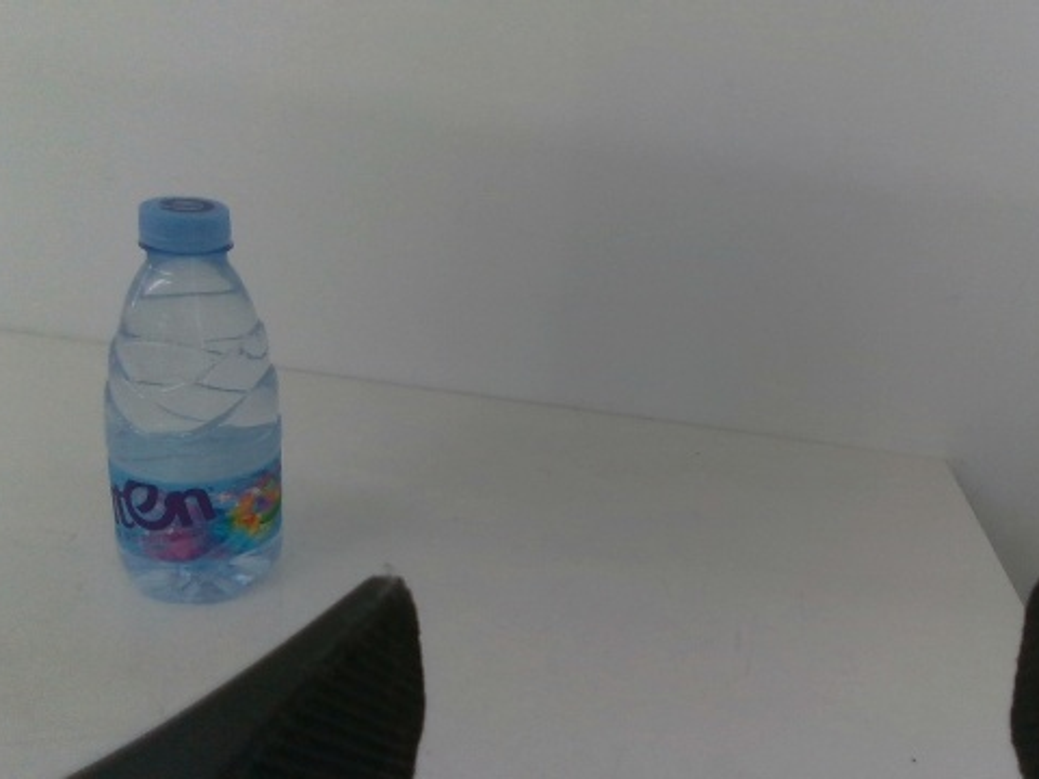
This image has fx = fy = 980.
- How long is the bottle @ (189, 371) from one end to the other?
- Approximately 16.5 cm
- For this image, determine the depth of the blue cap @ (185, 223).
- Approximately 36.7 cm
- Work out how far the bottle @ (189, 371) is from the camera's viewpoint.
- Approximately 37.9 cm
